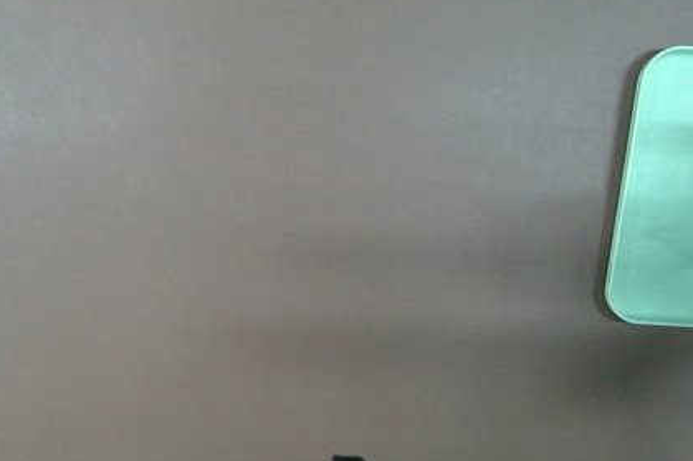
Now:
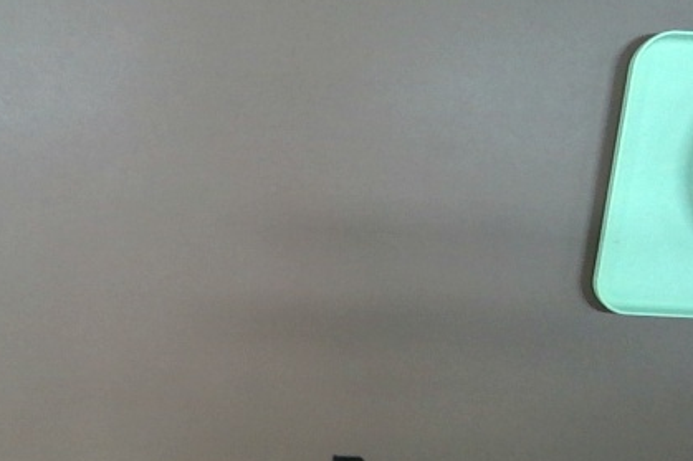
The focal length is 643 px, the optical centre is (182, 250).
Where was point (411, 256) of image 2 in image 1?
[423, 265]
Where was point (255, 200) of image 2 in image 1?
[271, 209]
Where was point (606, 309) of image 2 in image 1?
[617, 318]
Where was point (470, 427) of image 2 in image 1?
[483, 434]
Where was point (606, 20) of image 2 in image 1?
[614, 36]
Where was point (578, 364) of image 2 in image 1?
[590, 373]
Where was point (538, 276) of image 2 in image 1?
[550, 286]
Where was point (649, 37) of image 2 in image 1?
[657, 52]
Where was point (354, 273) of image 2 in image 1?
[368, 281]
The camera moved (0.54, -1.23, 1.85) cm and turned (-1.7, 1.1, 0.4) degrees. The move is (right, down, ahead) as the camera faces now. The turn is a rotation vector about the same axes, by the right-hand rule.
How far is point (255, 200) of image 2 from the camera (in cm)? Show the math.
In image 1: (271, 209)
Lens distortion: small
Corrected for the turn = (271, 209) rotated by (1.7, -1.1, -0.4) degrees = (258, 189)
Disparity in y = 189 - 200 = -11 px
Pixels from centre = 189 - 250 = -61 px
Depth = (focal length * move down - pixels from centre * move ahead) / disparity = (643 * (-1.23) - (-61) * 1.85) / (-11) = (-790.89 - (-112.85)) / (-11) = -678.04 / (-11) = 61.6 cm
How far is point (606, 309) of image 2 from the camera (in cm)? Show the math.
In image 1: (617, 318)
Lens distortion: small
Corrected for the turn = (617, 318) rotated by (1.7, -1.1, -0.4) degrees = (599, 295)
Disparity in y = 295 - 309 = -14 px
Pixels from centre = 295 - 250 = 45 px
Depth = (focal length * move down - pixels from centre * move ahead) / disparity = (643 * (-1.23) - 45 * 1.85) / (-14) = (-790.89 - 83.25) / (-14) = -874.14 / (-14) = 62.4 cm
